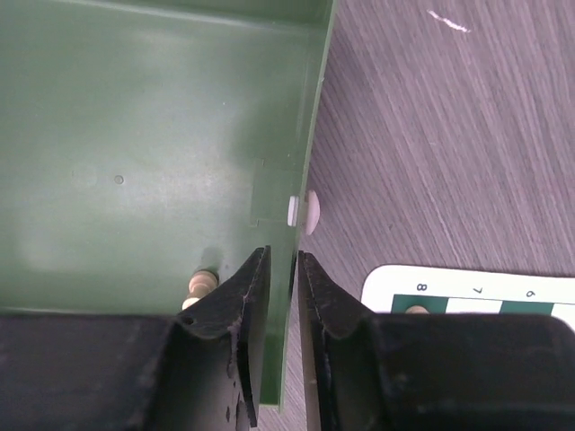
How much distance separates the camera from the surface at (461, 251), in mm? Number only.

217

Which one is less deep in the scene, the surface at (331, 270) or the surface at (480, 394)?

surface at (480, 394)

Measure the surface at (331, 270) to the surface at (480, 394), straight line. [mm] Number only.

187

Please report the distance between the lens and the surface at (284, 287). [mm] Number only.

214

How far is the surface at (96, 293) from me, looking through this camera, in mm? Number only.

210

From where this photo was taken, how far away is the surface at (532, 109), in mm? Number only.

196

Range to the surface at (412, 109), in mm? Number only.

192

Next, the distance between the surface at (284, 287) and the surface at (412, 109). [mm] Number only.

126

